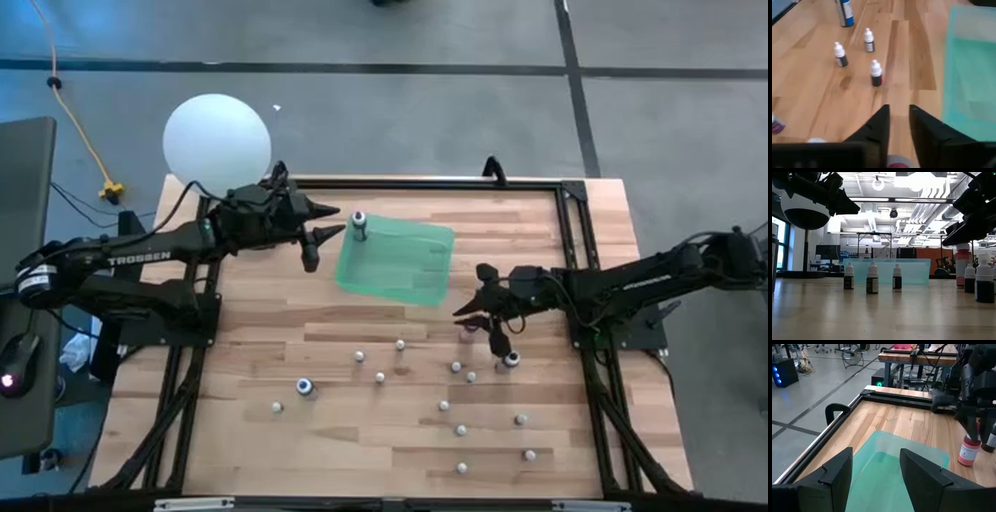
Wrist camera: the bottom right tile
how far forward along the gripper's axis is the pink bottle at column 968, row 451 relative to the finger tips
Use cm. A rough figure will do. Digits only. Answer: 23
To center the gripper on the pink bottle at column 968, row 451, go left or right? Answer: right
